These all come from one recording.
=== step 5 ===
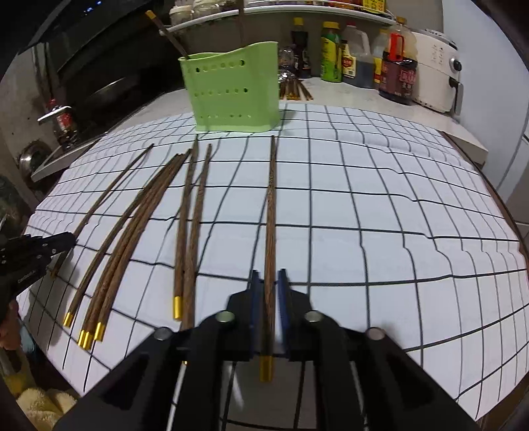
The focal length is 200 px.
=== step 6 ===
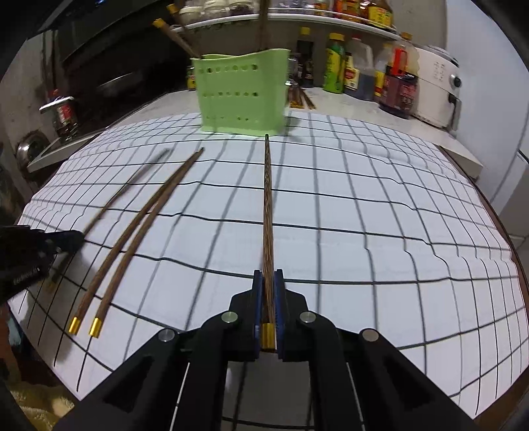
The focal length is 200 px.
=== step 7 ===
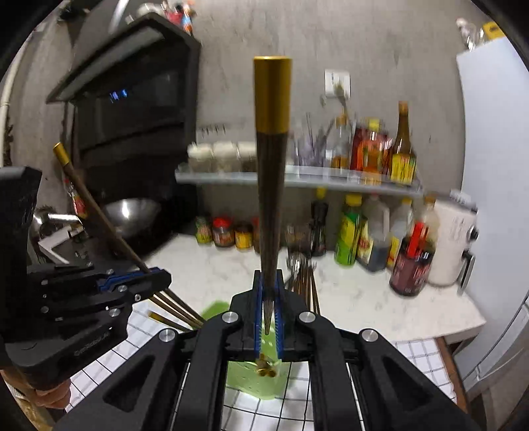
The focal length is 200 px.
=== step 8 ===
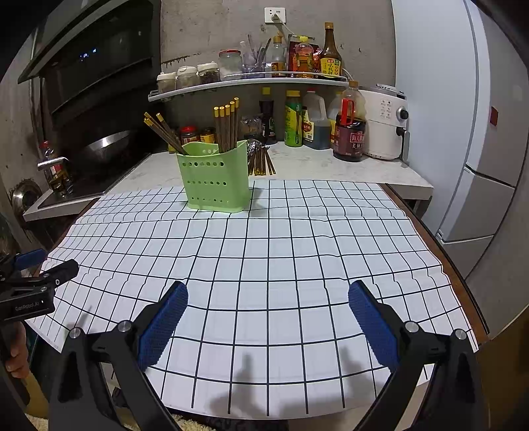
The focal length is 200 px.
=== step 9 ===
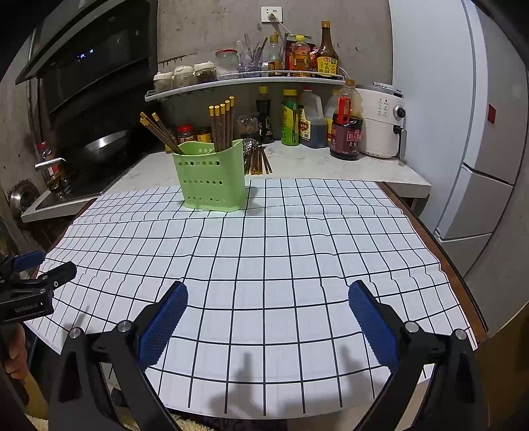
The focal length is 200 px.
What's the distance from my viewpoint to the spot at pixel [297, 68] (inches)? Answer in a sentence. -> The depth of the spot at pixel [297, 68] is 23.2 in.
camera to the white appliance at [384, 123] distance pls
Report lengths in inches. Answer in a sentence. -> Relative to the camera, the white appliance at [384, 123] sits at a depth of 23.6 in.
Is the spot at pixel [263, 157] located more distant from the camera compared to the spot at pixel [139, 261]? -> yes
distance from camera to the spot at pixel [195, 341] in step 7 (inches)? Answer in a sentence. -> The camera sees the spot at pixel [195, 341] in step 7 at a depth of 2.6 in.
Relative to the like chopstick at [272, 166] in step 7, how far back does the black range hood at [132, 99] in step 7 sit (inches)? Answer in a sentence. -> Taking the like chopstick at [272, 166] in step 7 as the reference, the black range hood at [132, 99] in step 7 is farther away by 22.1 in.
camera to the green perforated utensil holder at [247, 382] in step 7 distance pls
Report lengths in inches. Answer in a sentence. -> The green perforated utensil holder at [247, 382] in step 7 sits 9.8 in from the camera.
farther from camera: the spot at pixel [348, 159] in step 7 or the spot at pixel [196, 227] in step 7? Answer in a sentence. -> In terms of distance to the camera, between the spot at pixel [348, 159] in step 7 and the spot at pixel [196, 227] in step 7 the larger belongs to the spot at pixel [196, 227] in step 7.
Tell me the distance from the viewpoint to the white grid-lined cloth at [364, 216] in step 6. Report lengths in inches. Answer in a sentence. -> The distance from the camera to the white grid-lined cloth at [364, 216] in step 6 is 6.8 in.
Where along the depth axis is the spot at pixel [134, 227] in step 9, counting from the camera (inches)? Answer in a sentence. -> The camera is separated from the spot at pixel [134, 227] in step 9 by 15.0 in.
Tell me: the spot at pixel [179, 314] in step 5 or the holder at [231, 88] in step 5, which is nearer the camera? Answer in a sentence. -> In the comparison between the spot at pixel [179, 314] in step 5 and the holder at [231, 88] in step 5, the closer to the camera is the spot at pixel [179, 314] in step 5.
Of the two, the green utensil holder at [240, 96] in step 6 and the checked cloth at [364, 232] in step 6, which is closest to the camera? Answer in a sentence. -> Weighing the green utensil holder at [240, 96] in step 6 against the checked cloth at [364, 232] in step 6 for camera distance, the nearer is the checked cloth.
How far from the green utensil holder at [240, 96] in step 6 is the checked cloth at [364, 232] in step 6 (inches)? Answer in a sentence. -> The straight-line distance between the checked cloth at [364, 232] in step 6 and the green utensil holder at [240, 96] in step 6 is 9.5 in.
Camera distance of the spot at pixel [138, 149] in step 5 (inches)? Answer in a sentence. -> From the lens, the spot at pixel [138, 149] in step 5 is about 11.3 in away.
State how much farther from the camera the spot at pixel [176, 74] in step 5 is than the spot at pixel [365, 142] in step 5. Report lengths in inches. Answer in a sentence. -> Along the optical axis, the spot at pixel [176, 74] in step 5 is offset behind the spot at pixel [365, 142] in step 5 by 15.3 in.
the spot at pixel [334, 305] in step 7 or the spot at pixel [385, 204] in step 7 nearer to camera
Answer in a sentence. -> Between the spot at pixel [334, 305] in step 7 and the spot at pixel [385, 204] in step 7, the one more in the foreground is the spot at pixel [334, 305] in step 7.
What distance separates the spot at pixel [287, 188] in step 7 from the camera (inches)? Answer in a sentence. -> In camera coordinates, the spot at pixel [287, 188] in step 7 has a depth of 27.4 in.
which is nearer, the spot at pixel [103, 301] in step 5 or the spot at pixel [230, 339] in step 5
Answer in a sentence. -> Of the spot at pixel [230, 339] in step 5 and the spot at pixel [103, 301] in step 5, the one nearer the lens is the spot at pixel [230, 339] in step 5.
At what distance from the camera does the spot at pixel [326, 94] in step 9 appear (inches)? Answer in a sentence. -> The spot at pixel [326, 94] in step 9 sits 27.1 in from the camera.
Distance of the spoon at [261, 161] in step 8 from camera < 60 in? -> yes
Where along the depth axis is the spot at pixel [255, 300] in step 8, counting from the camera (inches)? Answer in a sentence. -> The spot at pixel [255, 300] in step 8 appears at a camera distance of 10.1 in.
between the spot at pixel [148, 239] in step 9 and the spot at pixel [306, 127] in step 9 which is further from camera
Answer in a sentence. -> For the spot at pixel [148, 239] in step 9 versus the spot at pixel [306, 127] in step 9, the deeper object is the spot at pixel [306, 127] in step 9.
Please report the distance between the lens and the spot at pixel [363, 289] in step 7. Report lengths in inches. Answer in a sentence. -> The spot at pixel [363, 289] in step 7 lies at roughly 21.1 in from the camera.
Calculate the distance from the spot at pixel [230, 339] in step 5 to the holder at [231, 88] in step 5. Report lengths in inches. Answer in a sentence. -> A straight line from the spot at pixel [230, 339] in step 5 to the holder at [231, 88] in step 5 would be 11.4 in long.
